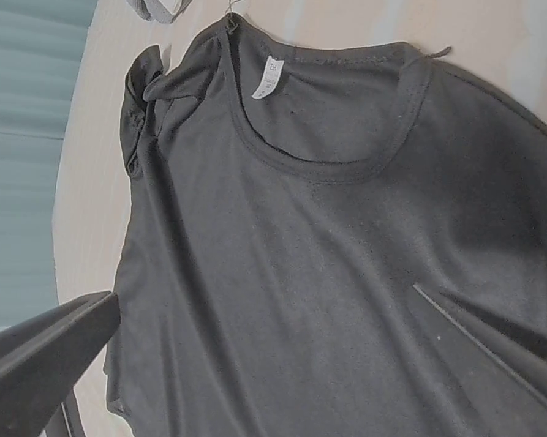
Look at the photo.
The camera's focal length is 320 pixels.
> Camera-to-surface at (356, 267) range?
~0.164 m
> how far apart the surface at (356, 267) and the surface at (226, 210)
~0.119 m
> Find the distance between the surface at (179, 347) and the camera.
~0.309 m
